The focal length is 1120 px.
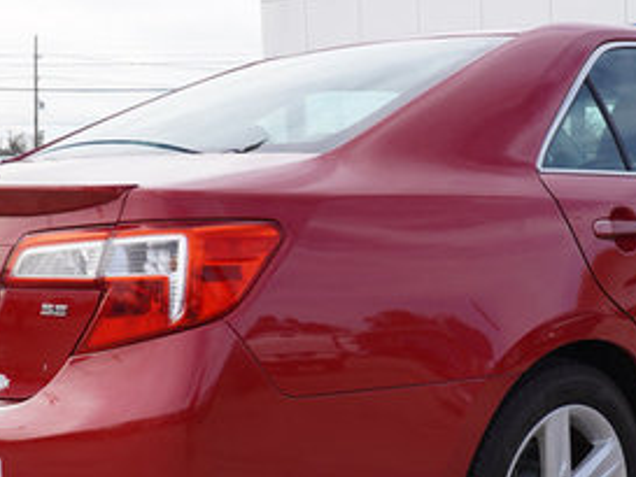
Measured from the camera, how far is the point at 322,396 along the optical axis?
2053mm

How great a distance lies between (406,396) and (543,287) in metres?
0.44

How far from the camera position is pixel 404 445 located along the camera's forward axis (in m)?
2.15

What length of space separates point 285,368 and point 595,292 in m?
0.84

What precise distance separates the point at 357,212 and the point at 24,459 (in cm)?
76

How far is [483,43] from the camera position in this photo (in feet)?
9.29

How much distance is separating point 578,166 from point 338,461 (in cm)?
101

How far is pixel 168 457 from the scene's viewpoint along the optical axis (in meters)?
1.95

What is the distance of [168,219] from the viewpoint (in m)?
2.03

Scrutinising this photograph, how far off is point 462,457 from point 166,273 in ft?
2.34

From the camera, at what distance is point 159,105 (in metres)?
3.36

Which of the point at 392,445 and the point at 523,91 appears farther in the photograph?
the point at 523,91

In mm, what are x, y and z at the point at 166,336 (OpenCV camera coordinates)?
(-261, 172, 1990)

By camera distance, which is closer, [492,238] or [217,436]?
[217,436]

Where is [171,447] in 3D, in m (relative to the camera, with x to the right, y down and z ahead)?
(-0.25, 0.36, 1.95)

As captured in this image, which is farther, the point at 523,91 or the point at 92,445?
the point at 523,91

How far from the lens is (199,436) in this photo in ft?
6.39

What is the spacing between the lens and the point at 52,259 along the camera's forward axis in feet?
7.05

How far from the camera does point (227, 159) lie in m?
2.37

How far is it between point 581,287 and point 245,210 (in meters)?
0.83

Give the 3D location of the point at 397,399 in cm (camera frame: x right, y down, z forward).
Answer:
(15, 31, 214)
